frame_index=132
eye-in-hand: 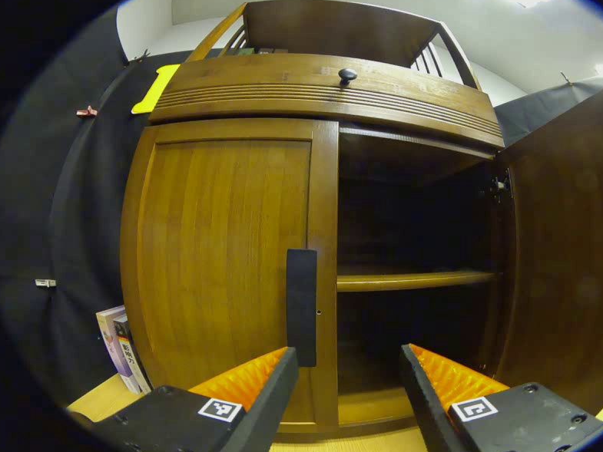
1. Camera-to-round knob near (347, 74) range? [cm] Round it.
28
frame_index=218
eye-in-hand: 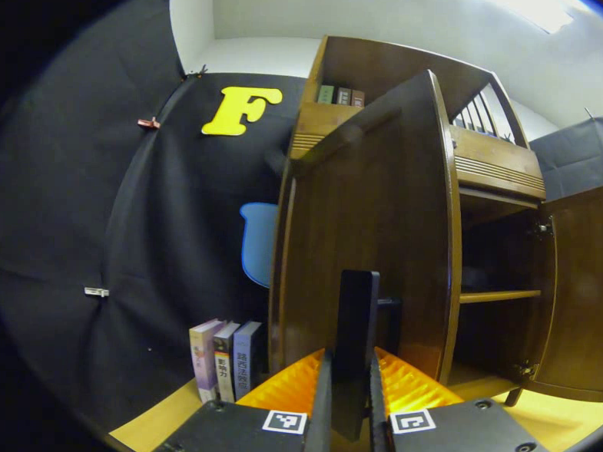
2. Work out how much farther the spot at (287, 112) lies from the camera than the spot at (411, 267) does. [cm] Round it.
82
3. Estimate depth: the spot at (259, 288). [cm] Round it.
80
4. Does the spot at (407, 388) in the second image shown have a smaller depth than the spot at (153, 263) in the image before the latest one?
yes
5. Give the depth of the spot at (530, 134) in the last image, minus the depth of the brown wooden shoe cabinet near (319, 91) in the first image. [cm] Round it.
107
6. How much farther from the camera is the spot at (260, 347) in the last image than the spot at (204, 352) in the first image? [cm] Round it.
26
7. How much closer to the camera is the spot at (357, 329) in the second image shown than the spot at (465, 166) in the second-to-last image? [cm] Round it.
27
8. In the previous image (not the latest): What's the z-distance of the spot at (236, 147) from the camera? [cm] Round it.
29
